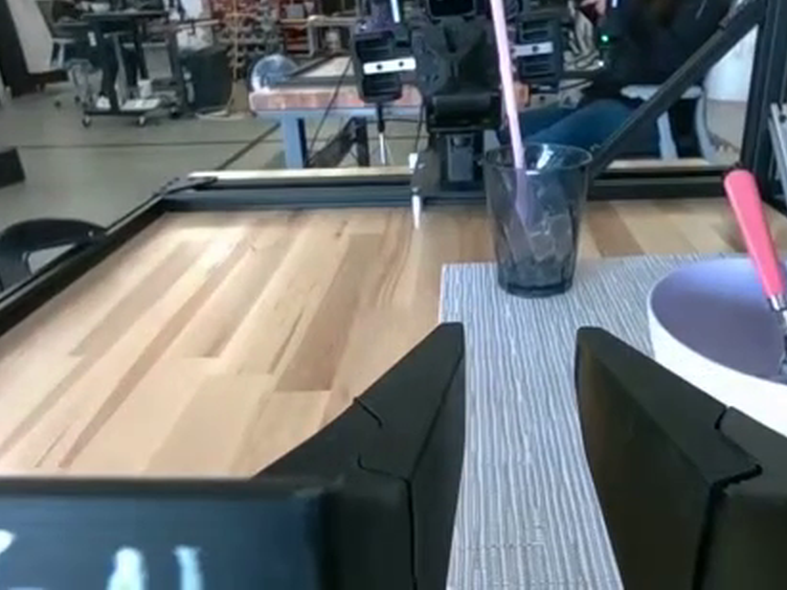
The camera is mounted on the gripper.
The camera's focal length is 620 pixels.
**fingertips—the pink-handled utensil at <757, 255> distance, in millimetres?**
328mm

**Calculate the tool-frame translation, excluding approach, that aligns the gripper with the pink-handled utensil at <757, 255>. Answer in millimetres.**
right by 167mm; down by 81mm

